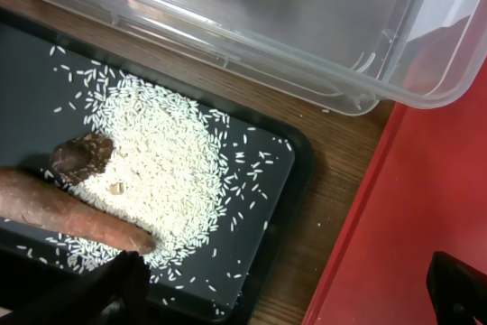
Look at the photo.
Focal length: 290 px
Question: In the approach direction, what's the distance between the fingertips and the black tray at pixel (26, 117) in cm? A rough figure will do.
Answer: That'd be 13 cm.

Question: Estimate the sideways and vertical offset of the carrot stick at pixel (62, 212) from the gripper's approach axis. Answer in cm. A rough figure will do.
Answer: Move 16 cm left and 5 cm down.

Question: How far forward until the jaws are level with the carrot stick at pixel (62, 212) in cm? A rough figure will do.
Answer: That'd be 10 cm.

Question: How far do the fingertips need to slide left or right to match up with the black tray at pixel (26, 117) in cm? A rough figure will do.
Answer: Around 19 cm left.

